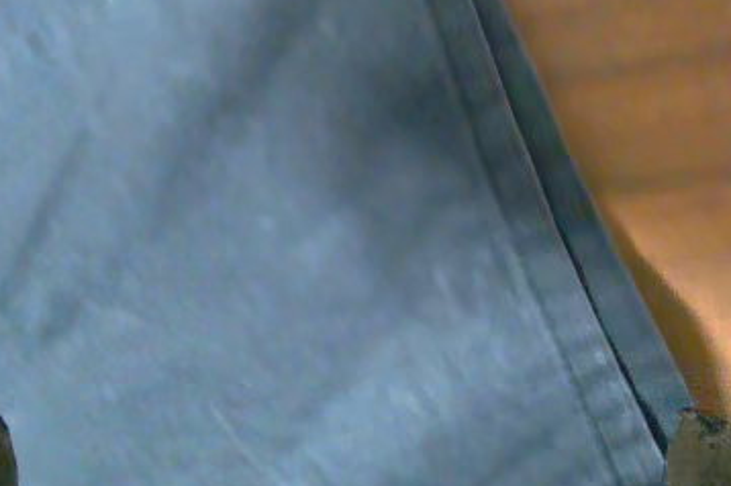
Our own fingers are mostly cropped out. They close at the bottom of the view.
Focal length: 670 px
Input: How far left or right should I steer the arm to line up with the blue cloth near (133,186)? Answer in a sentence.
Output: That's 6.4 centimeters left.
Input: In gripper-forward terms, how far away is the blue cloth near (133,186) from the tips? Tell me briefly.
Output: Estimated 12.1 centimeters.
